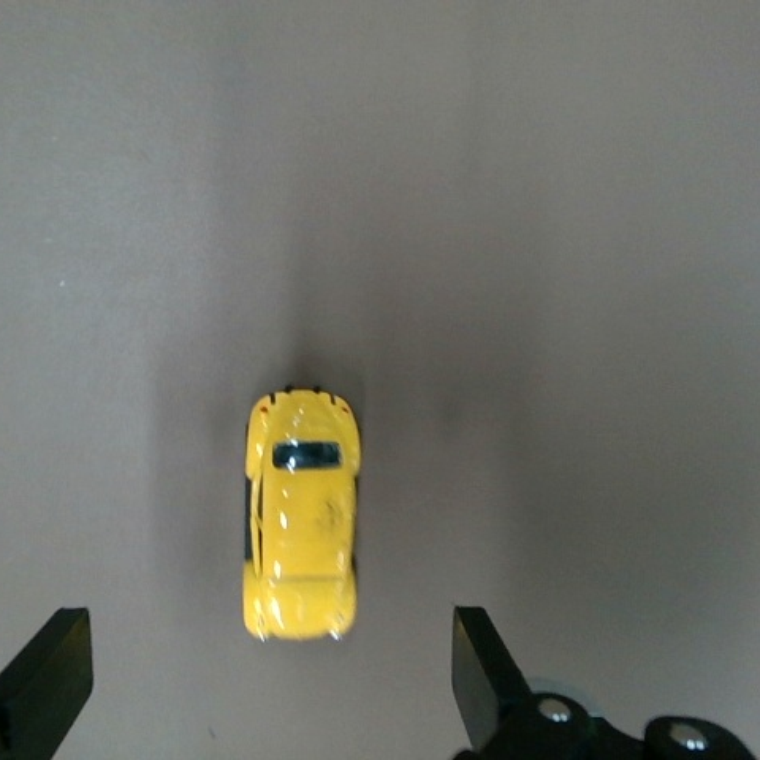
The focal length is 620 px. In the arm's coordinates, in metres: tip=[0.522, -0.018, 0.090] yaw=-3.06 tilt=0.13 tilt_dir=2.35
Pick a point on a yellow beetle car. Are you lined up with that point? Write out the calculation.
Yellow beetle car: pixel (301, 463)
Going straight down, the gripper lands at: (269, 517)
Error right in the picture: about 0.013 m
Error up in the picture: about 0.021 m
Picture right, in the arm's axes = (cos(yaw), sin(yaw)) = (cos(-3.06), sin(-3.06)) = (-0.997, -0.082)
Picture up, in the arm's axes = (-sin(yaw), cos(yaw)) = (0.082, -0.997)
Move = error right * picture right + error up * picture up = 0.013 * (-0.997, -0.082) + 0.021 * (0.082, -0.997) = (-0.011, -0.022) m
Goal = tip + move = (0.522, -0.018) + (-0.011, -0.022) = (0.511, -0.040) m
Length of the move = sqrt((-0.011)^2 + (-0.022)^2) = 0.025 m
Lined up (within 0.02 m)? 0.025 >= 0.02, so no
